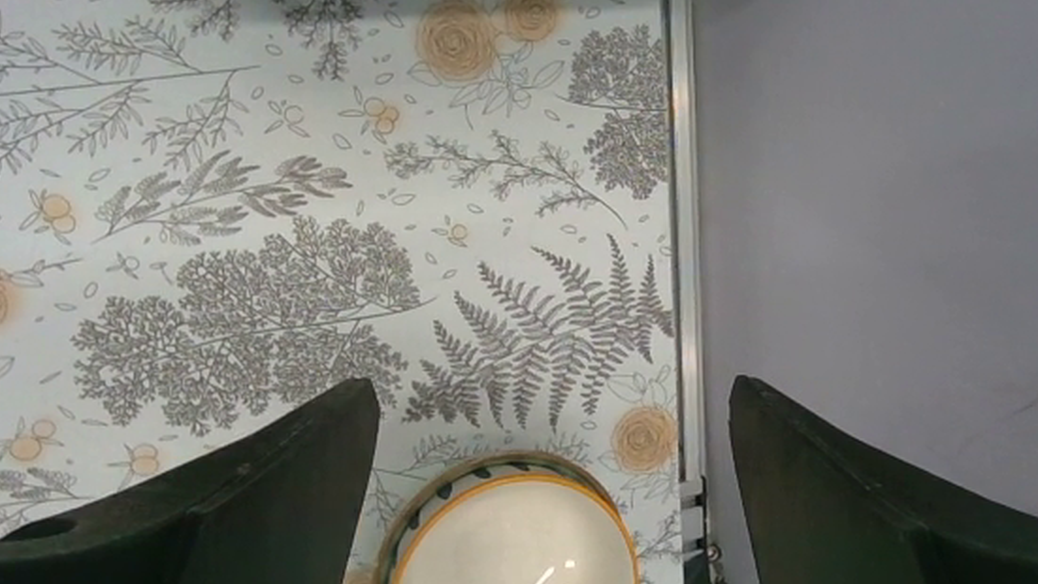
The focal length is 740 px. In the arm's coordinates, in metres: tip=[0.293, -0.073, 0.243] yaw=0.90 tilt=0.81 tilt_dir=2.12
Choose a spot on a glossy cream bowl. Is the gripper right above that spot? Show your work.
Glossy cream bowl: pixel (505, 583)
Where the gripper would land: (398, 283)
Error right in the image ≈ 0.043 m
Error up in the image ≈ -0.144 m
Image right, in the arm's axes = (cos(yaw), sin(yaw)) = (cos(0.90), sin(0.90)) = (0.622, 0.783)
Image up, in the arm's axes = (-sin(yaw), cos(yaw)) = (-0.783, 0.622)
Move = error right × image right + error up × image up = 0.043 × (0.622, 0.783) + (-0.144) × (-0.783, 0.622) = (0.139, -0.056) m
Target = tip + move = (0.293, -0.073) + (0.139, -0.056) = (0.432, -0.129) m
Distance to move = √(0.139² + (-0.056)²) = 0.150 m
Lined up (within 0.02 m)? 0.150 ≥ 0.02, so no
